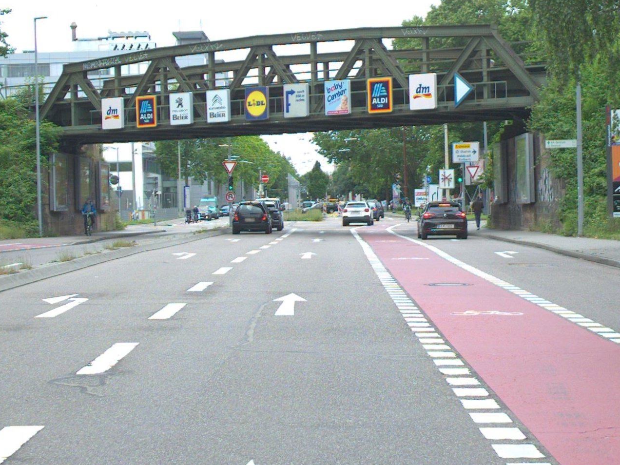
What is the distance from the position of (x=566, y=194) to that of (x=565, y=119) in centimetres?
286

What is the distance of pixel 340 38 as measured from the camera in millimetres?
73253

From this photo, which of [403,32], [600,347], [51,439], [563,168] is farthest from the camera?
[403,32]

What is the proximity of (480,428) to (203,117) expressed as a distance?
67087 mm

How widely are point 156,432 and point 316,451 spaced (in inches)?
51.7

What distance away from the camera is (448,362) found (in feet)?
49.6

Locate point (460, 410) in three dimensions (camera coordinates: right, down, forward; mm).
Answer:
(1071, 1258, 11916)

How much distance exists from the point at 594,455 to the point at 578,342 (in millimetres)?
7229

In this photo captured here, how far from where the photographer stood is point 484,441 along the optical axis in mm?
10400

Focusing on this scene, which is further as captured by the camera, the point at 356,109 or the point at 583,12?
the point at 356,109

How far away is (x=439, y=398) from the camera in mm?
12504

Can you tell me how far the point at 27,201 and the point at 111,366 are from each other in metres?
63.1

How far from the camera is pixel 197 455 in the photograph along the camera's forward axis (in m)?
9.86

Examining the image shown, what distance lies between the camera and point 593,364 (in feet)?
48.8

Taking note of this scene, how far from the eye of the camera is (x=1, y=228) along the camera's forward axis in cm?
7084

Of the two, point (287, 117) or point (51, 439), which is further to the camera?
point (287, 117)

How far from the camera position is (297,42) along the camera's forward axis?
74404mm

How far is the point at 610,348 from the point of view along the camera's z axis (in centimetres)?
1628

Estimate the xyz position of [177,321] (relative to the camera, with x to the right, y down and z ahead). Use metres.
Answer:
(-1.58, 1.05, 19.95)

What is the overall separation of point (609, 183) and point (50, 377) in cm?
4511

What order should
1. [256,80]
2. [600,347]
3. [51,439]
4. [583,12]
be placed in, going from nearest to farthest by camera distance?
[51,439], [600,347], [583,12], [256,80]

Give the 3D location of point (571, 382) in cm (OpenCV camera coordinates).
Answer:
(212, 121, 1355)

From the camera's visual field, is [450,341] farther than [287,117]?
No
